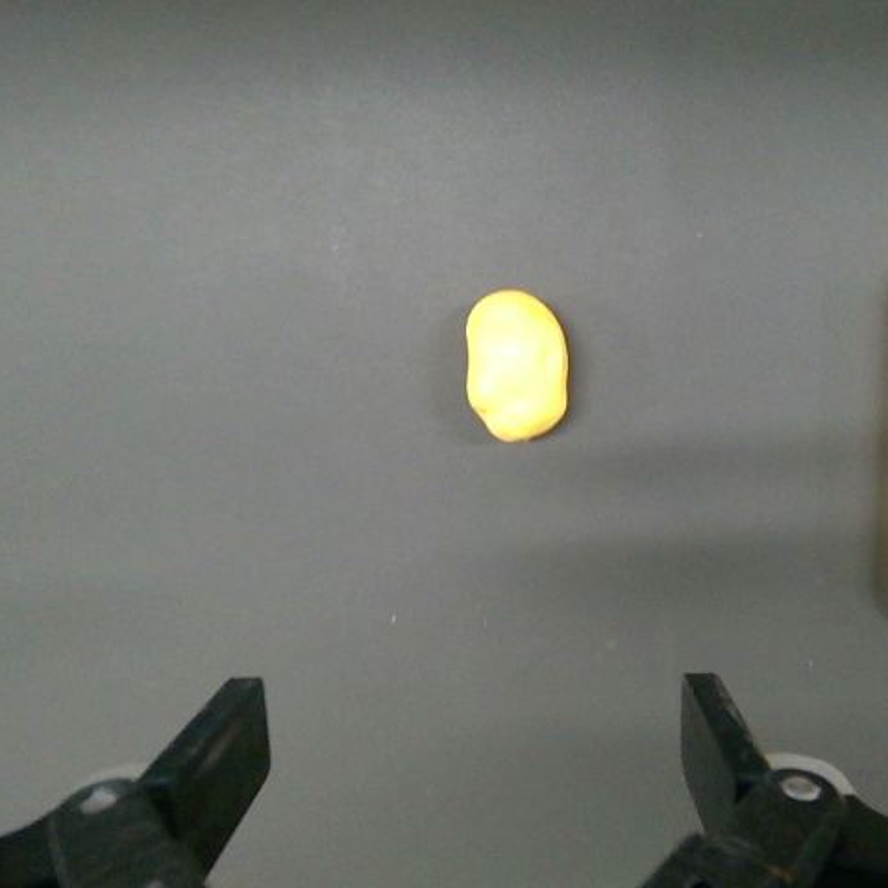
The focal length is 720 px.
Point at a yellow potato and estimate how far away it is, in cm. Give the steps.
Location: (518, 361)
Edge pixels: (517, 291), (517, 441)
Apparent size = 441 - 291 = 150 px
True size ≈ 9.2 cm
Depth = focal length × true size / apparent size = 720 × 9.2 / 150 = 44.2 cm
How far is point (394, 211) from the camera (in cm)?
46.2
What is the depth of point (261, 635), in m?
0.525
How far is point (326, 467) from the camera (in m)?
0.498
